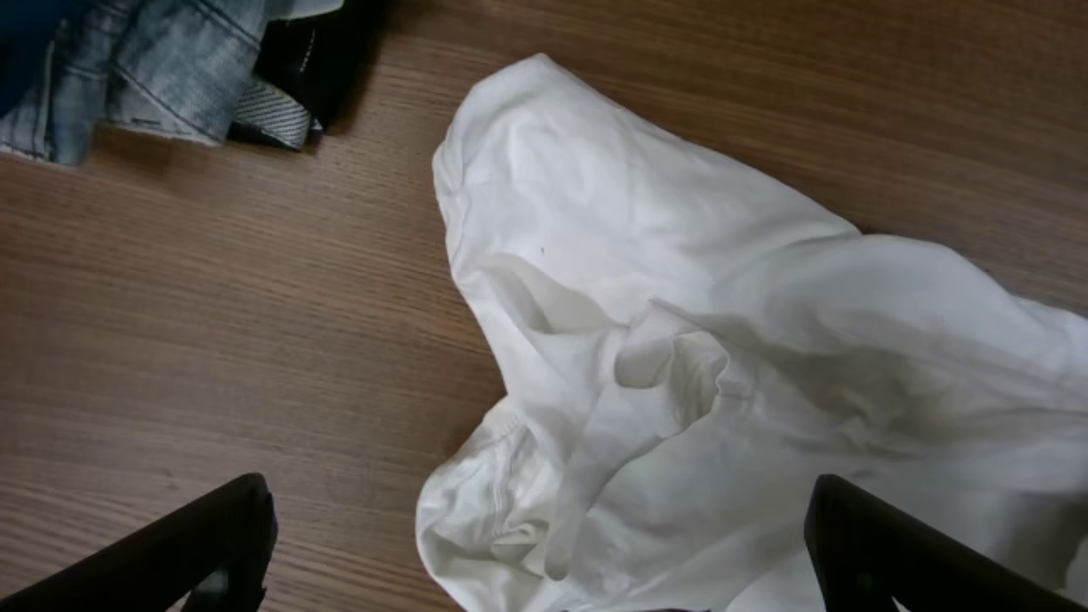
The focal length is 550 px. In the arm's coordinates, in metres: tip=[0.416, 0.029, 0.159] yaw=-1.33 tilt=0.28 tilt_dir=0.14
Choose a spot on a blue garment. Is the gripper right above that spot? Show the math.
Blue garment: pixel (145, 70)
Spot straight below the gripper: (532, 324)
Error right in the image ≈ -0.140 m
Error up in the image ≈ 0.097 m
Image right, in the arm's axes = (cos(yaw), sin(yaw)) = (cos(-1.33), sin(-1.33)) = (0.238, -0.971)
Image up, in the arm's axes = (-sin(yaw), cos(yaw)) = (0.971, 0.238)
Move = error right · image right + error up · image up = -0.140 · (0.238, -0.971) + 0.097 · (0.971, 0.238) = (0.061, 0.159) m
Target = tip + move = (0.416, 0.029) + (0.061, 0.159) = (0.477, 0.188) m
Distance to move = √(0.061² + 0.159²) = 0.170 m
Lined up (within 0.02 m)? 0.170 ≥ 0.02, so no
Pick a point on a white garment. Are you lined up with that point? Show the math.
White garment: pixel (745, 349)
Spot straight below the gripper: (532, 324)
Error right in the image ≈ 0.094 m
Error up in the image ≈ -0.011 m
Image right, in the arm's axes = (cos(yaw), sin(yaw)) = (cos(-1.33), sin(-1.33)) = (0.238, -0.971)
Image up, in the arm's axes = (-sin(yaw), cos(yaw)) = (0.971, 0.238)
Move = error right · image right + error up · image up = 0.094 · (0.238, -0.971) + (-0.011) · (0.971, 0.238) = (0.012, -0.094) m
Target = tip + move = (0.416, 0.029) + (0.012, -0.094) = (0.428, -0.065) m
Distance to move = √(0.012² + (-0.094)²) = 0.095 m
Lined up (within 0.02 m)? 0.095 ≥ 0.02, so no
